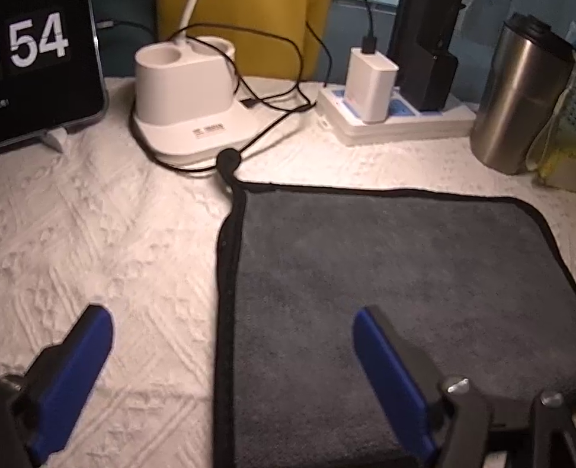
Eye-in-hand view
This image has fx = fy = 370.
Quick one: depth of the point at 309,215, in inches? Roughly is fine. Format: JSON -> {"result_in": 10}
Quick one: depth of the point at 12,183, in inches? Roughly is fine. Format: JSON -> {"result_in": 9}
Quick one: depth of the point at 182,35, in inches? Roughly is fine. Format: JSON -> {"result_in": 11}
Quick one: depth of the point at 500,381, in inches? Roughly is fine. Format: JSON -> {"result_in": 7}
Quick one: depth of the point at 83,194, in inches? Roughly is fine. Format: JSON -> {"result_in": 10}
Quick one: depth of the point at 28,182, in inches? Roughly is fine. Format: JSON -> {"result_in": 10}
